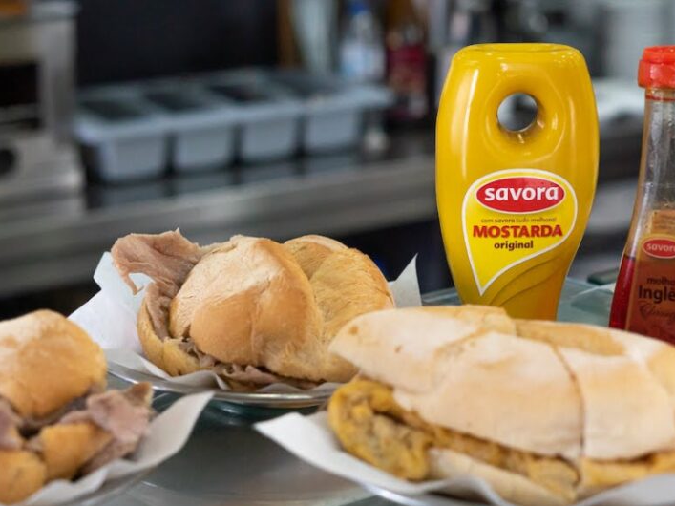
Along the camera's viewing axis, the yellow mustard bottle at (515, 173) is 46.6 in out.
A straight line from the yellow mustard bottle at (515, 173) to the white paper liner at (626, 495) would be 11.5 in long.
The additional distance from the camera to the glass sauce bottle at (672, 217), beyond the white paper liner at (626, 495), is 6.9 in.
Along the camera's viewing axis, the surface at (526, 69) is 46.7 in out.
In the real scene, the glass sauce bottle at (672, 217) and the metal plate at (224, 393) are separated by 10.2 in, point to point.
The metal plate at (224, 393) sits 43.0 in from the camera.
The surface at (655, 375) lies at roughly 38.0 in from the camera.
